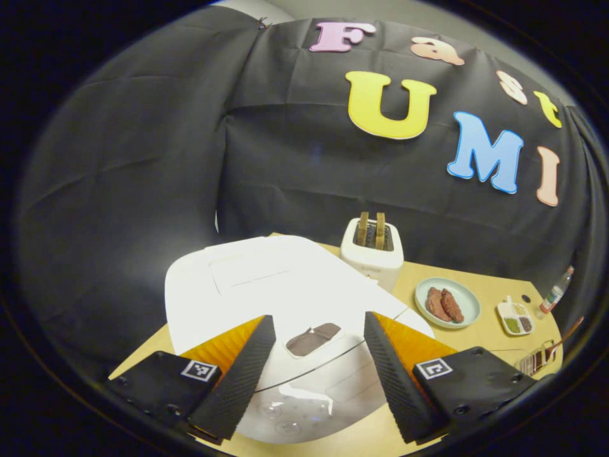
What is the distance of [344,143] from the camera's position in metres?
0.662

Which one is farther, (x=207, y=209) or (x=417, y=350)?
(x=207, y=209)

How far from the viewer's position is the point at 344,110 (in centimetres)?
61.8

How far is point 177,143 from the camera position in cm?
62.0

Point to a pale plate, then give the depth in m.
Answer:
(446,304), 0.414 m

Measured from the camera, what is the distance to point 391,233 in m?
0.480

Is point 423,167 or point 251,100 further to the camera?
point 251,100

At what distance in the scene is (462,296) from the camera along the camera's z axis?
1.532 feet

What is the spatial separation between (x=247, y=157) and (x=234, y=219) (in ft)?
1.076

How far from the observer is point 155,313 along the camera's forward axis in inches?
26.21

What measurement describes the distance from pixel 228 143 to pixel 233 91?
1.020ft

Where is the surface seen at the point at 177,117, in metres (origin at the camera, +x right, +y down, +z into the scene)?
(-0.505, -0.489, 0.561)

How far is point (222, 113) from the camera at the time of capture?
29.16 inches

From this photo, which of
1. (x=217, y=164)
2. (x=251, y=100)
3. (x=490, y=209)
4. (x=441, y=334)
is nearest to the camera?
(x=441, y=334)

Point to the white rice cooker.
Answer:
(289, 292)

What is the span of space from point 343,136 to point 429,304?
68.0 centimetres

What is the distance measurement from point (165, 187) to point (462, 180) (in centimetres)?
113.8

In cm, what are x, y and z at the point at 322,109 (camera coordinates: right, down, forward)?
(6.1, -50.8, 63.9)

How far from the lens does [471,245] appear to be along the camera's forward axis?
25.40 inches
